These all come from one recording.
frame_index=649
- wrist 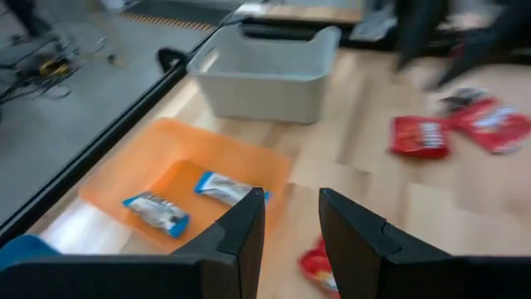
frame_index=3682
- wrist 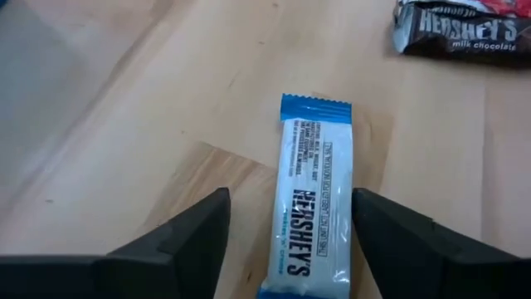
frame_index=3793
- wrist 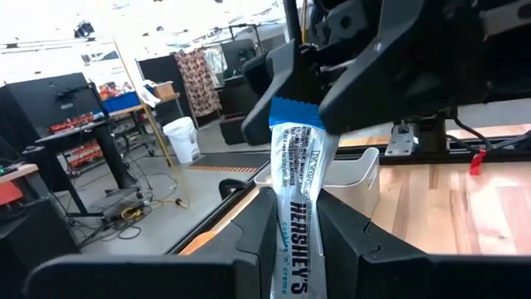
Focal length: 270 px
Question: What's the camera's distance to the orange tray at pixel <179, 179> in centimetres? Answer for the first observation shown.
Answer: about 34.3 centimeters

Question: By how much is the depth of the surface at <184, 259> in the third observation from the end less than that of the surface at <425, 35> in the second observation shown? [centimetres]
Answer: 11.1 centimeters

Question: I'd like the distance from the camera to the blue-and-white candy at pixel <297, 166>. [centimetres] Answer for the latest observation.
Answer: about 10.3 centimeters

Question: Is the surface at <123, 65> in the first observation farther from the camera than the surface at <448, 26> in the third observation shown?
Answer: yes

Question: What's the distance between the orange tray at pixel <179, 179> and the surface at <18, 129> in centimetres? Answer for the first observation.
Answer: about 228.4 centimeters

